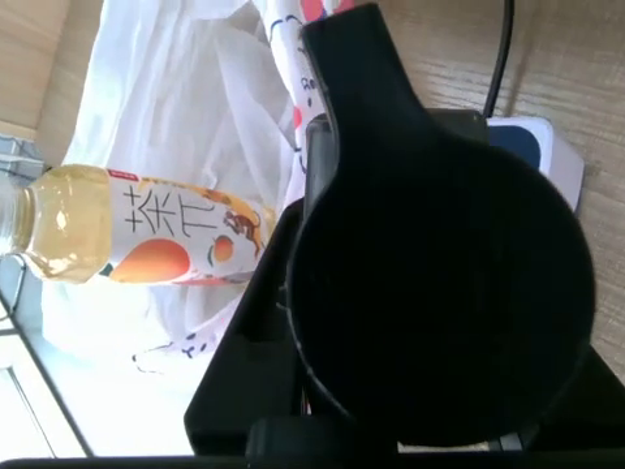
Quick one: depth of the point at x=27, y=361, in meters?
Around 2.431 m
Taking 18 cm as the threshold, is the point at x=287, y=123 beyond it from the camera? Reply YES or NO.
YES
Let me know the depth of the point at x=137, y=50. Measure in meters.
Around 0.327 m
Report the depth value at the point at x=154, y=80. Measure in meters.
Around 0.342 m
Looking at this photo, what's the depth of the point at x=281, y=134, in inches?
Around 11.7 in
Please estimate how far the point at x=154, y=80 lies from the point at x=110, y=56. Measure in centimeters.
Around 3.3 cm
